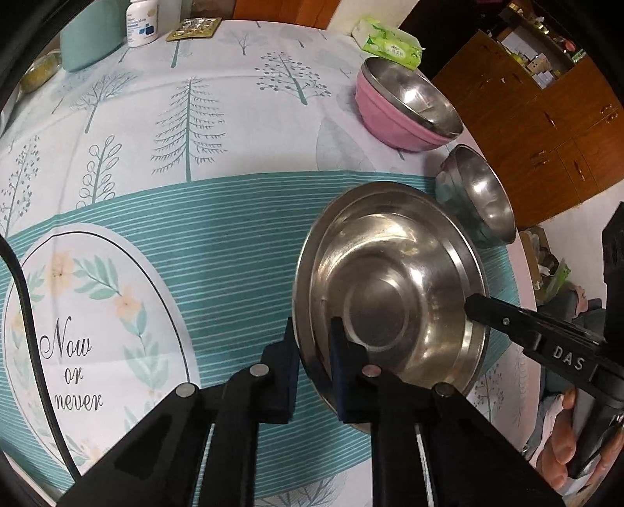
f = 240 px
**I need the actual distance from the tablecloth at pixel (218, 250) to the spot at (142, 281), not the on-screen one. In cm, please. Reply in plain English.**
A straight line from the tablecloth at pixel (218, 250) to the spot at (142, 281) would be 5.4cm long.

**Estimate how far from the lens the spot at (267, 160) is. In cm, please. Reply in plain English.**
The z-distance from the camera to the spot at (267, 160) is 17.2cm.

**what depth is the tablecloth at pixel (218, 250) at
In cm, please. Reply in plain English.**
The tablecloth at pixel (218, 250) appears at a camera distance of 14.3cm.

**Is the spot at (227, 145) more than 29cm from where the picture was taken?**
No

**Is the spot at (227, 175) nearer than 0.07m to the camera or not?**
No

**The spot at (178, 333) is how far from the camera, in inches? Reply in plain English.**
The camera sees the spot at (178, 333) at a depth of 4.8in.

